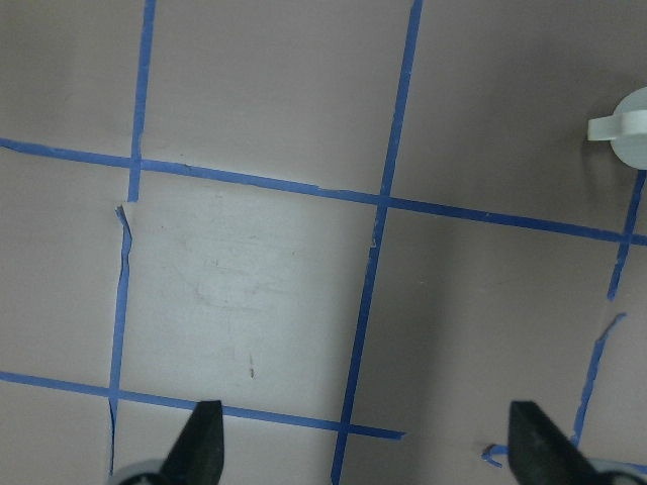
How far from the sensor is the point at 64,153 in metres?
0.445

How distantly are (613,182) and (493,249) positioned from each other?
128 millimetres

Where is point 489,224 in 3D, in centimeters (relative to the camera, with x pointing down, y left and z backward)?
(-1.9, -15.8, -45.3)

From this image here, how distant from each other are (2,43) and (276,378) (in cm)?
40.9

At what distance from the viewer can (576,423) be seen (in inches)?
18.99

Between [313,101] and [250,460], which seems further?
[250,460]

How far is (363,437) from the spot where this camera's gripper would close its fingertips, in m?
0.356

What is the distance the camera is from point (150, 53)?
43.1 centimetres

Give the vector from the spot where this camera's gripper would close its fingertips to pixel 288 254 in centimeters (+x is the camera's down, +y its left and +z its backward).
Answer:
(-4.8, 4.9, -29.8)

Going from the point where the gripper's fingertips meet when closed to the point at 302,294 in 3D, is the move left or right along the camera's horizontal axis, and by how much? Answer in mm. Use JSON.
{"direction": "left", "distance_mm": 36}

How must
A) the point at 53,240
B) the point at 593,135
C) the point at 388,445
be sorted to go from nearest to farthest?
the point at 593,135, the point at 53,240, the point at 388,445

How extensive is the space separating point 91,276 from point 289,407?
0.238 m

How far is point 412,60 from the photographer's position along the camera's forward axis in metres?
0.431

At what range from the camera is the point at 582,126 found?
43.9cm

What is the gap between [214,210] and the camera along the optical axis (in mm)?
452

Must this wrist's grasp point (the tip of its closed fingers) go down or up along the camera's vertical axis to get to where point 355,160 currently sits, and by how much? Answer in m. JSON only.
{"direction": "up", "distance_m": 0.137}

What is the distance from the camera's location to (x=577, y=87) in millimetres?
434

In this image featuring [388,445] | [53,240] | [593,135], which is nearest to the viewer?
[593,135]

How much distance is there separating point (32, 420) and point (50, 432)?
0.022m

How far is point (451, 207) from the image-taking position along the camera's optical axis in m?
0.450

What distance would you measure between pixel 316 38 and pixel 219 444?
0.381 metres

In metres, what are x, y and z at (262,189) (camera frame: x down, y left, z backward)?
(-0.053, 0.061, -0.449)

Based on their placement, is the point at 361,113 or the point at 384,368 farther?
the point at 384,368

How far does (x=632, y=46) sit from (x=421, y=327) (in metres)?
0.327

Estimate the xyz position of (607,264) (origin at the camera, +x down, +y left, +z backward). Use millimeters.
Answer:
(19, -275, -458)

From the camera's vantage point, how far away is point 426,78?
433mm
